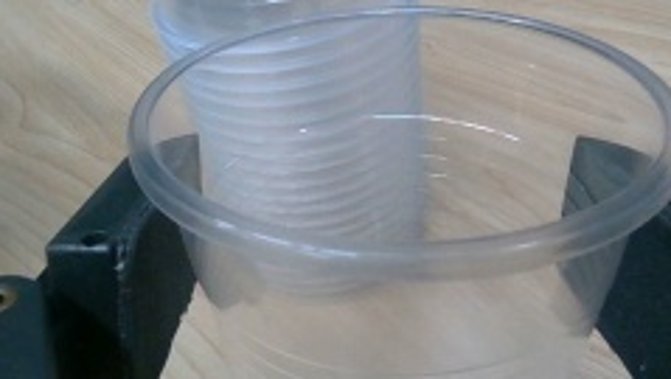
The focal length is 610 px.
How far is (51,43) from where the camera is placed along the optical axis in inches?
13.81

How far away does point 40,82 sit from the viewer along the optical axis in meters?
0.318

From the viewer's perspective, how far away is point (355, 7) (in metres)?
0.136

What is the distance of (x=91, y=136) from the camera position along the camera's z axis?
276mm

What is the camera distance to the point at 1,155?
271 millimetres

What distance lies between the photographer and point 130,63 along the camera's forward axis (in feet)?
1.061

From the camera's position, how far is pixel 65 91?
12.15 inches

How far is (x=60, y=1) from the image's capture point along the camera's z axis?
39.7 centimetres

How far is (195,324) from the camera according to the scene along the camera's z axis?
193 mm

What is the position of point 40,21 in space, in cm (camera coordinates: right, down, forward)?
(-18.8, -10.7, 37.7)

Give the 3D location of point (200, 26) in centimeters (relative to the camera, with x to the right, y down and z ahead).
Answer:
(-3.1, -3.8, 14.0)
